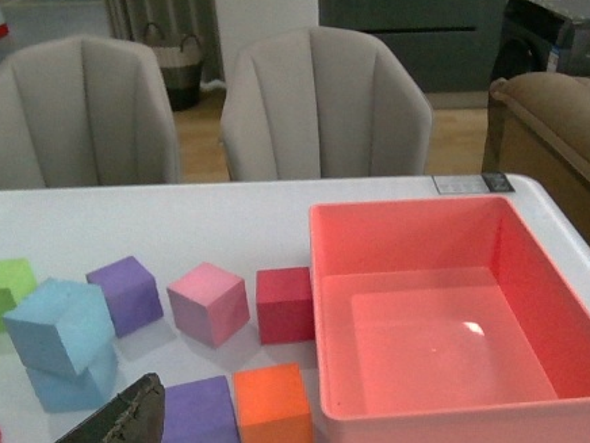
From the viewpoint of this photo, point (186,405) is 0.442 m away.
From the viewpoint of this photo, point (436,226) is 0.648 m away.
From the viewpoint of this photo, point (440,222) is 0.646 m away.
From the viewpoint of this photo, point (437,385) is 0.520 m away.
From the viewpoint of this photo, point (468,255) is 0.672 m away.
